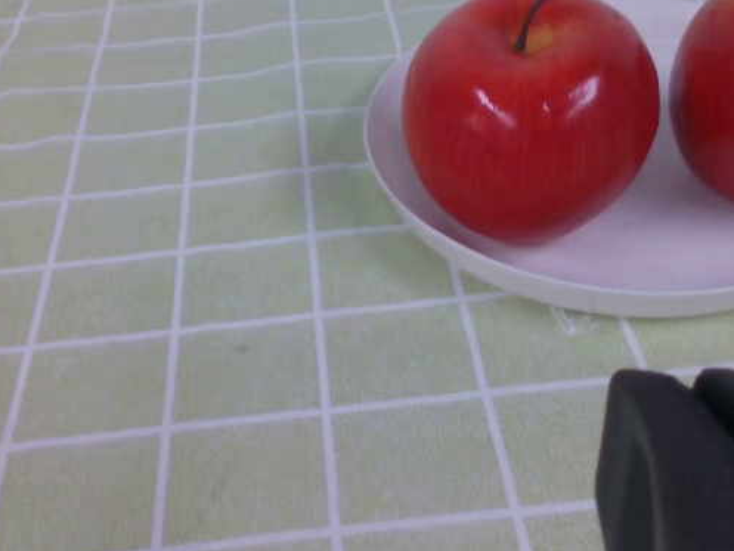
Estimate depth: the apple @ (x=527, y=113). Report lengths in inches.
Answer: 10.3 in
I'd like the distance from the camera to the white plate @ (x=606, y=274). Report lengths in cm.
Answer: 29.7 cm
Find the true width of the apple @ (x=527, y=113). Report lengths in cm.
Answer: 8.1 cm
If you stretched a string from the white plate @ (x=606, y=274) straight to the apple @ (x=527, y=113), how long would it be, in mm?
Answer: 69 mm
